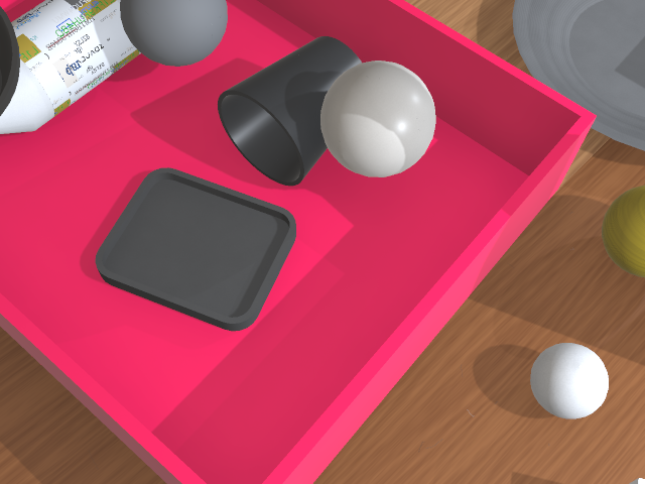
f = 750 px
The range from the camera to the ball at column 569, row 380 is 39.1 cm.
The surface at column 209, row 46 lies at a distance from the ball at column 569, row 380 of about 29.2 cm.
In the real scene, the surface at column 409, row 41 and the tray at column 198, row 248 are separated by 19.1 cm, point to point.
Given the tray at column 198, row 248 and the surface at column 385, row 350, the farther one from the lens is the tray at column 198, row 248.
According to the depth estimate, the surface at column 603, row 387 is 39.5 cm from the camera.
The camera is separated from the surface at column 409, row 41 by 48.8 cm.
